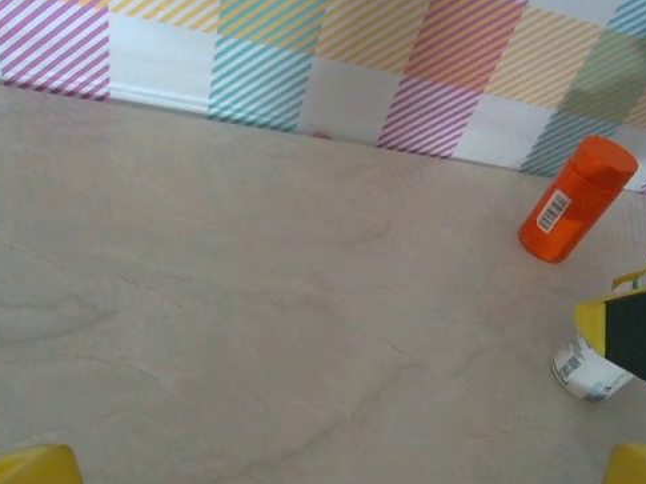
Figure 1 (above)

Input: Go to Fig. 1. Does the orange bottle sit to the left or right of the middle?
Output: right
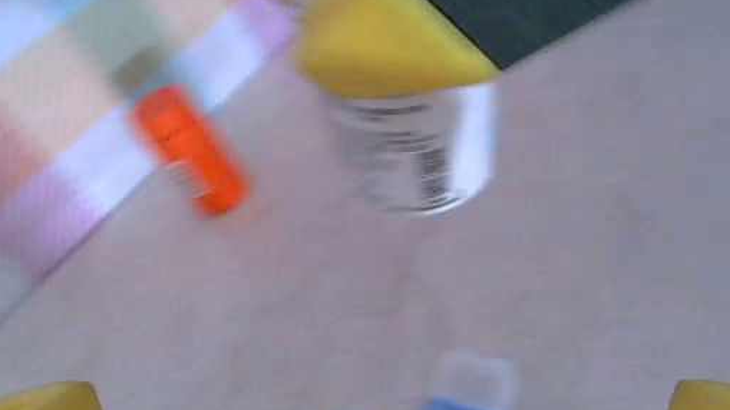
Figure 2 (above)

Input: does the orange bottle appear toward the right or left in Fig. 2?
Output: left
